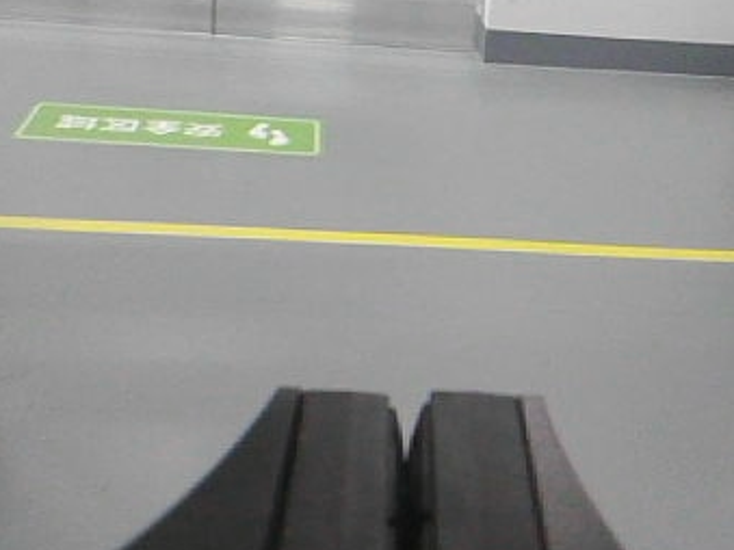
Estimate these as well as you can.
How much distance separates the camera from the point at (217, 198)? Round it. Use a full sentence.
From the viewpoint of this photo, the point at (217, 198) is 2.4 m away.
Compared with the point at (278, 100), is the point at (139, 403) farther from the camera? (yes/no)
no
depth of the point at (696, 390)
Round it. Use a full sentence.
Looking through the camera, the point at (696, 390) is about 1.8 m away.
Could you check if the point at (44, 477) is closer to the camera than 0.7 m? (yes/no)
no
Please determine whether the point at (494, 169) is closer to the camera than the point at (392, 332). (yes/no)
no
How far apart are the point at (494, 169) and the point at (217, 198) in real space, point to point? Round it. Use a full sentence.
In the real scene, the point at (494, 169) and the point at (217, 198) are separated by 0.7 m, point to point.
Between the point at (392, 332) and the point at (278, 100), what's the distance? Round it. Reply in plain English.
Straight-line distance, the point at (392, 332) to the point at (278, 100): 1.3 m.
